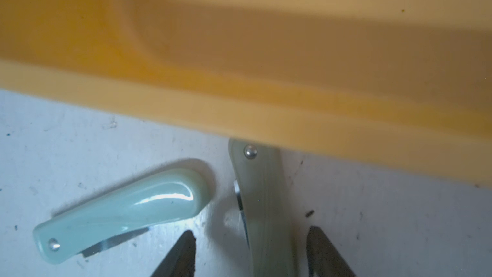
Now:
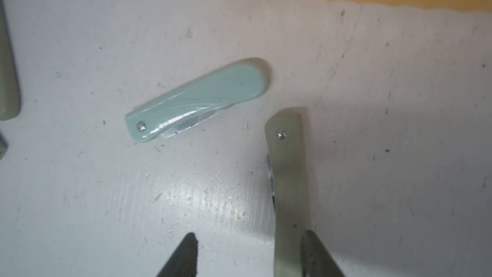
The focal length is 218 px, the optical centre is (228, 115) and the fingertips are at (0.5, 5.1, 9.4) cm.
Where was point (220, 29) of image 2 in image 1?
[149, 118]
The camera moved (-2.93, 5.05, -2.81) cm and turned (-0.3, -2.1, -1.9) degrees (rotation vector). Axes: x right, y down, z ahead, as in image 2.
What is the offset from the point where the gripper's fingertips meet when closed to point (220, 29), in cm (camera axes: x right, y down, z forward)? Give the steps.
Same point in image 1: (149, 118)
Lens distortion: small
With the camera's turn undone = (149, 118) rotated by (0.3, 2.1, 1.9) degrees = (158, 114)
Parallax in y = 114 - 29 = 85 px
Pixels from centre = 114 - 115 = -1 px
Depth = (focal length × move down - pixels from centre × move ahead) / parallax = (218 × 5.05 - (-1) × (-2.81)) / 85 = (1100.9 - 2.81) / 85 = 1098.09 / 85 = 12.9 cm
Right of the camera ≈ -0.5 cm
Down from the camera ≈ -4.8 cm
Offset = (right, down, depth) - fingertips = (-0.5, -4.8, 12.9) - (0.5, 5.1, 9.4) = (-1.0, -9.9, 3.5) cm
If I closed now, would that point be between the fingertips? no
